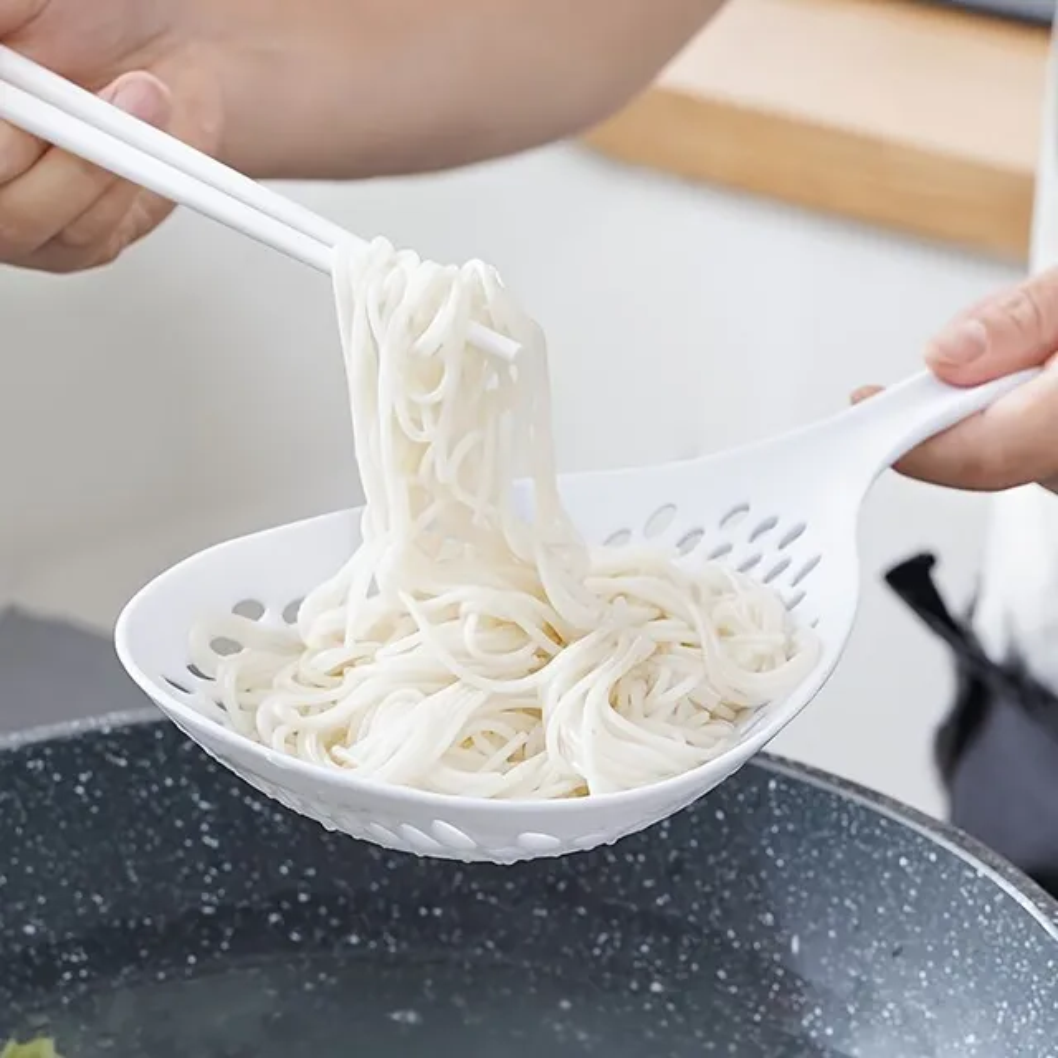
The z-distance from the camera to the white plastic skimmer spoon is 78 centimeters.
